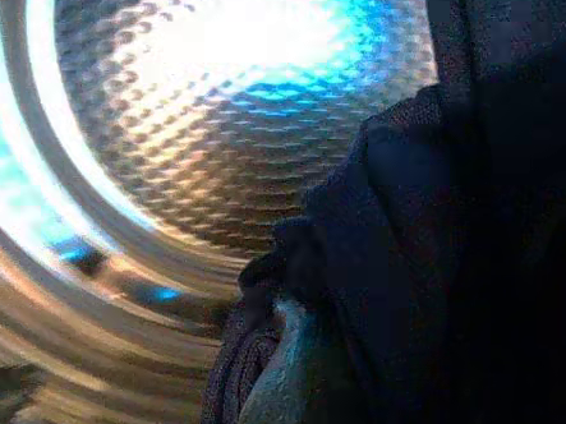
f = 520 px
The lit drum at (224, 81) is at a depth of 14.5 inches.
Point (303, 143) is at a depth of 15.1 inches.
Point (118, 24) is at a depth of 14.1 inches.
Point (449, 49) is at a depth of 3.2 inches.
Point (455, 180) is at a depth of 3.0 inches.
